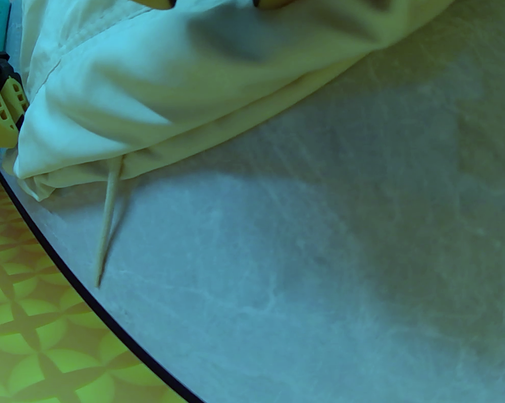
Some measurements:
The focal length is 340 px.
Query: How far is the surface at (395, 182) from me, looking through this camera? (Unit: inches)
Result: approx. 3.5 inches
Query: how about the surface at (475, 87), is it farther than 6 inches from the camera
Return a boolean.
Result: false
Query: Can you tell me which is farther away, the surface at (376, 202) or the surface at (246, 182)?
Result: the surface at (246, 182)
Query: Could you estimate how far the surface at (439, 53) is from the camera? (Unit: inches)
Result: approx. 2.9 inches
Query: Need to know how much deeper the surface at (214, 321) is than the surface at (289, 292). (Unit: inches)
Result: approx. 1.1 inches
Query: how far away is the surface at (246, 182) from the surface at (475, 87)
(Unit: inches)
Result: approx. 3.3 inches
